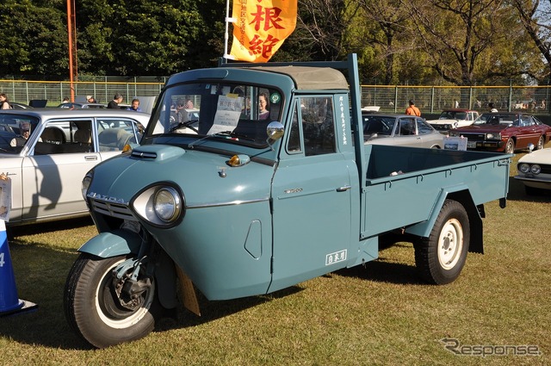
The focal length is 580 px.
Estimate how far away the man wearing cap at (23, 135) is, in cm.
765.6
